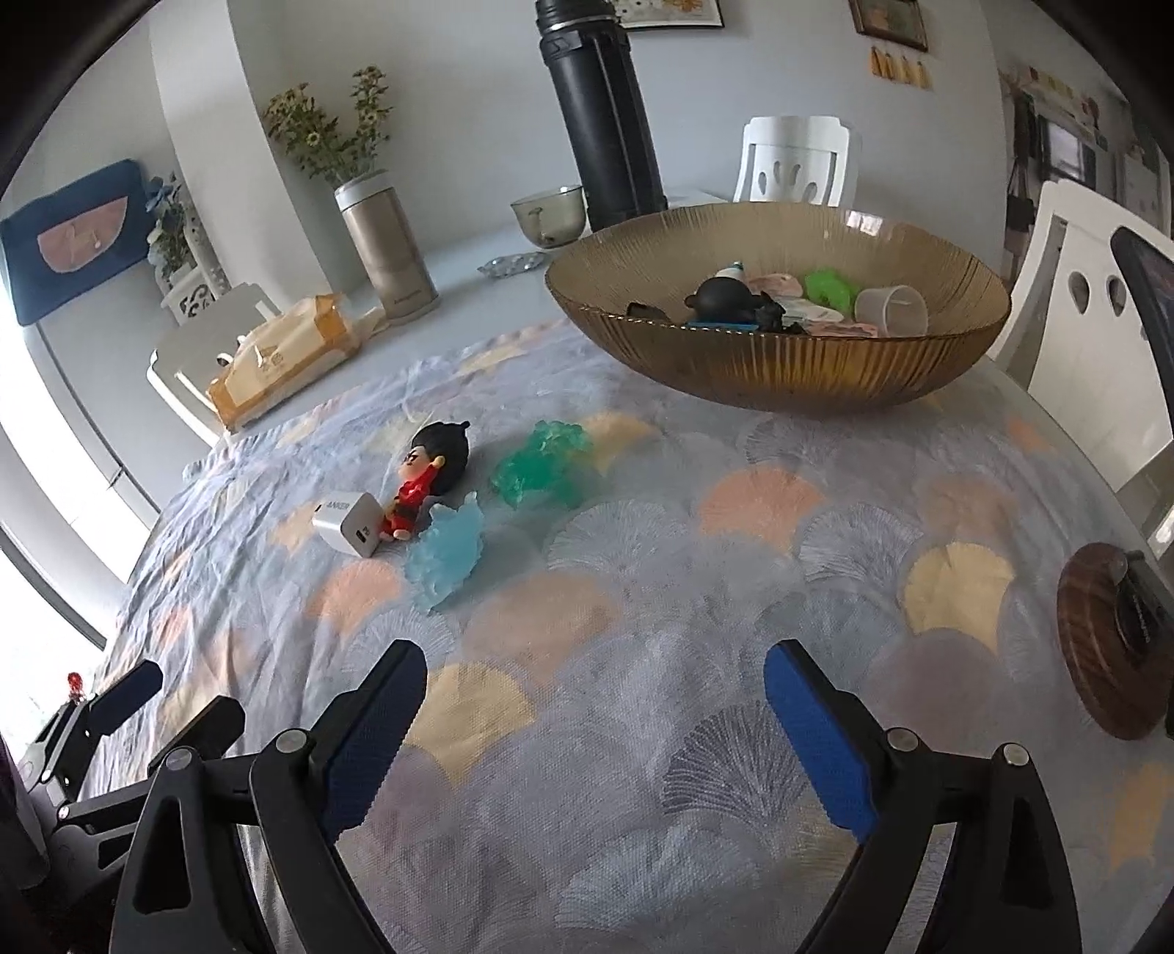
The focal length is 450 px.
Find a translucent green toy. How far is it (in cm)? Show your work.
Pixel: (535, 461)
Endpoints: (499, 463), (593, 464)
Size in pixels = √((593 - 499)² + (464 - 463)²) = 94 px
Actual size ≈ 4.4 cm
Depth = focal length × actual size / size in pixels = 450 × 4.4 / 94 = 21.1 cm
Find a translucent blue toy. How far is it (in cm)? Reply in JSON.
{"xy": [445, 551], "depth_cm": 17.8}
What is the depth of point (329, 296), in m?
0.428
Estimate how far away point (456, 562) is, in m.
0.178
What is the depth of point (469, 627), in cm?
16.9
